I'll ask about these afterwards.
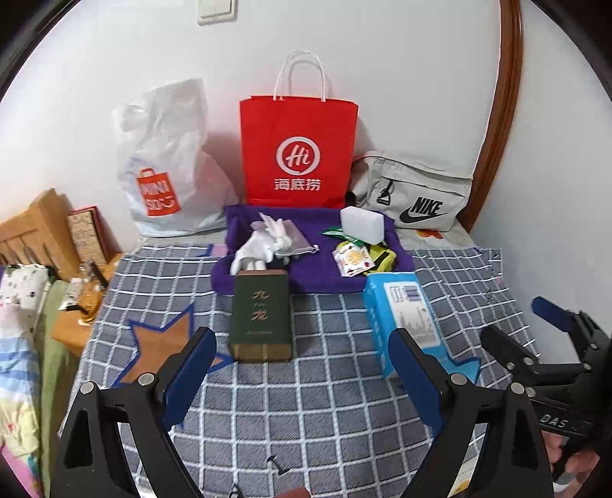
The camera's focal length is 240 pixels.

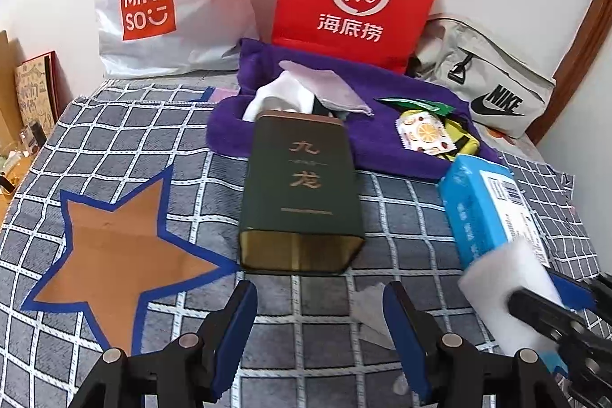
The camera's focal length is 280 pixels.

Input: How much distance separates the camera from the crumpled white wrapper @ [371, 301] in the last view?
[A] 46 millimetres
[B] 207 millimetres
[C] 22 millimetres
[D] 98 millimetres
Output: [B]
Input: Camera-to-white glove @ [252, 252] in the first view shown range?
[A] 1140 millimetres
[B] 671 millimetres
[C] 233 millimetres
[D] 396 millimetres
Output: [D]
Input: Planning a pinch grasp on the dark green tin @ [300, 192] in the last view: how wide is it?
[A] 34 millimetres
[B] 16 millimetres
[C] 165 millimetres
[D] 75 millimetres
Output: [D]
